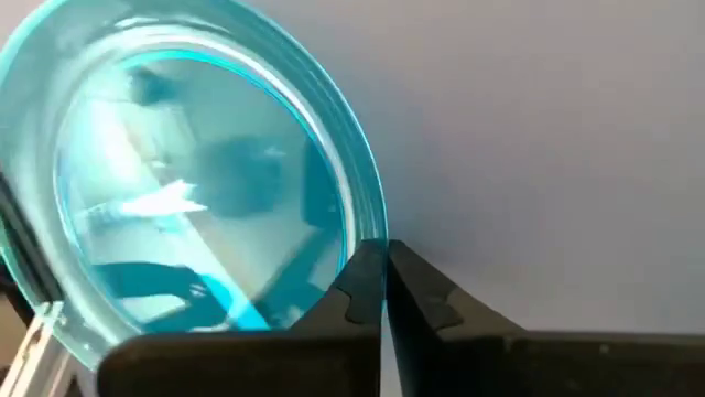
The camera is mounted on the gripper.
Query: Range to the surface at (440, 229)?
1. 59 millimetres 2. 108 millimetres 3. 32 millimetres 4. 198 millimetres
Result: 2
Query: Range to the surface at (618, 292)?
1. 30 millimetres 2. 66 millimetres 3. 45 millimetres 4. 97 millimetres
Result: 4
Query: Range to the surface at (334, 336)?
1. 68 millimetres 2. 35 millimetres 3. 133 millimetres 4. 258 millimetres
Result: 2
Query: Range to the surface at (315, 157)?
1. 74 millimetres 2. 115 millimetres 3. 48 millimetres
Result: 2
